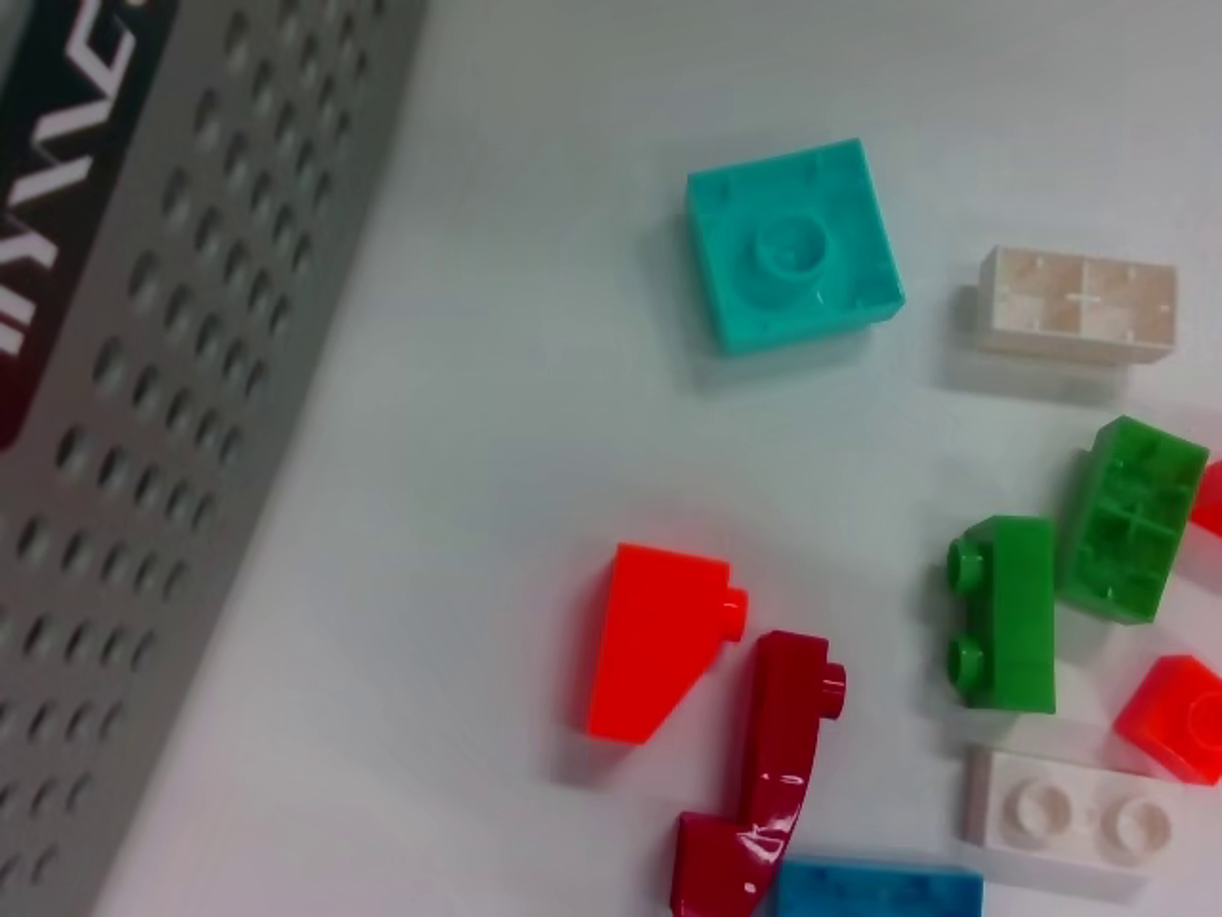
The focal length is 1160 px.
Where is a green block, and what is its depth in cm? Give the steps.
Position in the image: (999, 663)
Opposite edges: (1001, 516), (1001, 709)
Span in pixels = 709 - 516 = 193 px
Real span: about 3.1 cm
Distance = focal length * real span / span in pixels = 1160 * 3.1 / 193 = 18.6 cm
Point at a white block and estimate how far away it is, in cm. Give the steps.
Position in the image: (1062, 306)
Opposite edges: (980, 297), (1175, 320)
Span in pixels = sqrt((1175 - 980)^2 + (320 - 297)^2) = 196 px
Real span: about 3.2 cm
Distance = focal length * real span / span in pixels = 1160 * 3.2 / 196 = 18.9 cm
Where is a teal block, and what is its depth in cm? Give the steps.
Position in the image: (795, 258)
Opposite edges: (701, 267), (885, 228)
Span in pixels = sqrt((885 - 701)^2 + (267 - 228)^2) = 188 px
Real span: about 3.3 cm
Distance = focal length * real span / span in pixels = 1160 * 3.3 / 188 = 20.4 cm
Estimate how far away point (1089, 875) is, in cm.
19.4
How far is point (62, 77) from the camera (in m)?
0.104
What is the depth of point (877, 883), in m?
0.185
